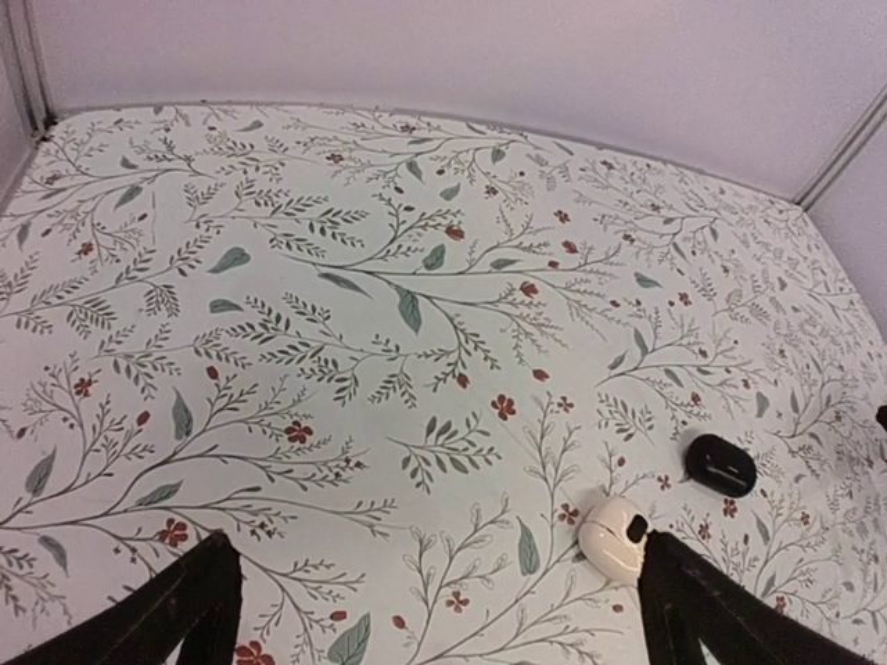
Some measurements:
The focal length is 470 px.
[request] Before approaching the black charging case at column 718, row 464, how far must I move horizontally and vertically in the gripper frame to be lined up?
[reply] The sideways and vertical offset from the gripper's axis to the black charging case at column 718, row 464 is 198 mm to the right and 125 mm down.
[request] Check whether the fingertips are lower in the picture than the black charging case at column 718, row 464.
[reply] Yes.
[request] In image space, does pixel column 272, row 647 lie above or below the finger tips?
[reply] In the image, pixel column 272, row 647 is below the finger tips.
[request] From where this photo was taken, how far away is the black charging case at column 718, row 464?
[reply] Its depth is about 287 mm.
